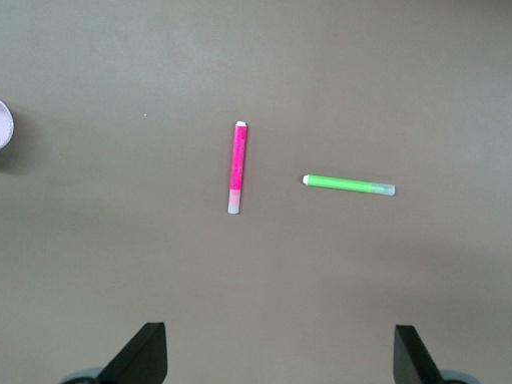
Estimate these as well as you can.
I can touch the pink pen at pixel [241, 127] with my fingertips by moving 8.2 centimeters left, 10.8 centimeters up and 40.1 centimeters forward.
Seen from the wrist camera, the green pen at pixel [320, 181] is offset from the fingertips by 2.9 centimeters right.
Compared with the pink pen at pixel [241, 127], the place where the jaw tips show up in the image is lower.
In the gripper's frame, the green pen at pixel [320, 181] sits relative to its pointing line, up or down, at 3.1 centimeters up.
